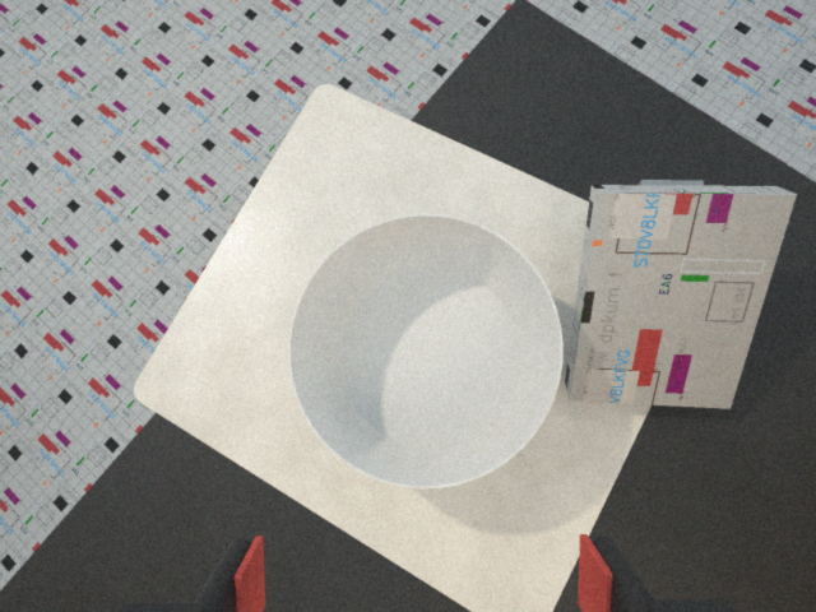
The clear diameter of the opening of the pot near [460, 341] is 8.5 inches.
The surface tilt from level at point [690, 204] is 36 degrees.
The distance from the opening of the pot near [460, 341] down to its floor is 3.9 inches.
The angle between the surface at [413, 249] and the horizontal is 74 degrees.
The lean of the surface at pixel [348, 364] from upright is 90 degrees.
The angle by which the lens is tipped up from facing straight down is 12 degrees.
